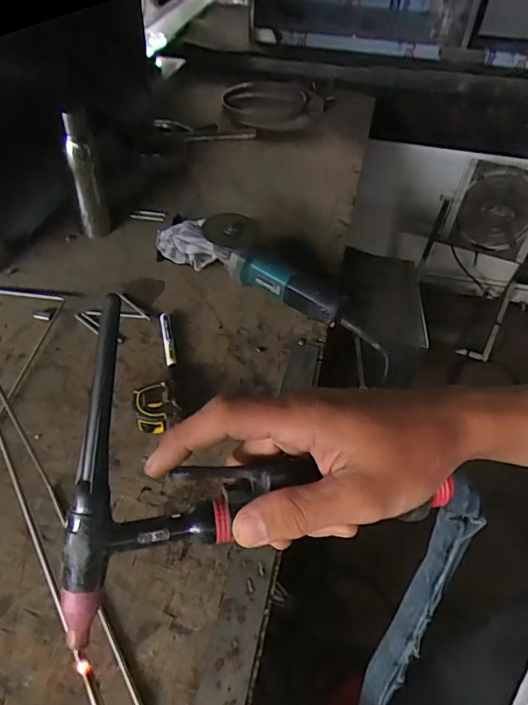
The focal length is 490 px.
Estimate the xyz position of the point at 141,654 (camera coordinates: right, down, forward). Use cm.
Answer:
(-12.4, 30.5, 49.7)

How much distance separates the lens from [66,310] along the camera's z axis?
827mm

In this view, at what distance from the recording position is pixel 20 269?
2.935 ft

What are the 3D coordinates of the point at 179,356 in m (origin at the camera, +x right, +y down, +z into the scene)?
(-0.132, 0.006, 0.772)

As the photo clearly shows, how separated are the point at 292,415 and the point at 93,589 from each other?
0.403ft

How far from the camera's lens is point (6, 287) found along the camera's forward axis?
0.85m

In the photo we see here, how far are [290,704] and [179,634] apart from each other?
743 millimetres

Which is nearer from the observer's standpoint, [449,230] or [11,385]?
[11,385]

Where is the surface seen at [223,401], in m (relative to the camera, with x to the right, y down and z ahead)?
(-0.019, 0.023, 0.234)

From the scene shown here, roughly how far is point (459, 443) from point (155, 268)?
0.77m

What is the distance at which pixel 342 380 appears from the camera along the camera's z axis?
1.02 meters

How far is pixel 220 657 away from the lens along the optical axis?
499 millimetres

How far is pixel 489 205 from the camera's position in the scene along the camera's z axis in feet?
5.66

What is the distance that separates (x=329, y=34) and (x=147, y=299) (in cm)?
145.3

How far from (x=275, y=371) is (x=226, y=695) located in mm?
427

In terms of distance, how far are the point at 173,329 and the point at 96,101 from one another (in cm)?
58.6

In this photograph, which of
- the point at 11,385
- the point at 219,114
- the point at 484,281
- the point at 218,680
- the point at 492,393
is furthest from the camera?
the point at 484,281

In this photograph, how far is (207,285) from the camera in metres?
0.89

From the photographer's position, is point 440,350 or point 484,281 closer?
point 440,350

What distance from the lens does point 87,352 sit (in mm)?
777

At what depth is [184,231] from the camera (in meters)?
0.97

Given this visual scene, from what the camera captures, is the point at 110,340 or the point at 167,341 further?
the point at 167,341

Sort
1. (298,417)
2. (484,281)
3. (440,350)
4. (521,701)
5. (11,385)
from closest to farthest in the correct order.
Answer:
(298,417)
(521,701)
(11,385)
(440,350)
(484,281)
